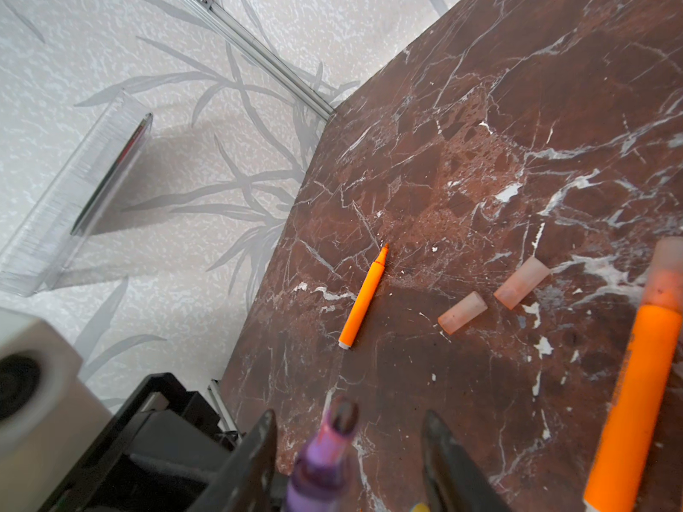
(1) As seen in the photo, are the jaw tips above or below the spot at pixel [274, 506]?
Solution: In the photo, the jaw tips are above the spot at pixel [274, 506].
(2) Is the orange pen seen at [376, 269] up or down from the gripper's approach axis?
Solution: It's down.
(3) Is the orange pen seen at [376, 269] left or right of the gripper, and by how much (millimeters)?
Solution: Estimate: 40 millimeters right.
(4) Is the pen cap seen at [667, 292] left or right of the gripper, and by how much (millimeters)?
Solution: Estimate: 158 millimeters right.
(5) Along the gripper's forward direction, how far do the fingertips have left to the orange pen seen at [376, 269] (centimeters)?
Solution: 22.7 centimeters.
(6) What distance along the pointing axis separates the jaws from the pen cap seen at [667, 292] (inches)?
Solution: Close to 2.1 inches.
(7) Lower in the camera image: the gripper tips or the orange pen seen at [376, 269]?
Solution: The gripper tips are lower in the camera image.
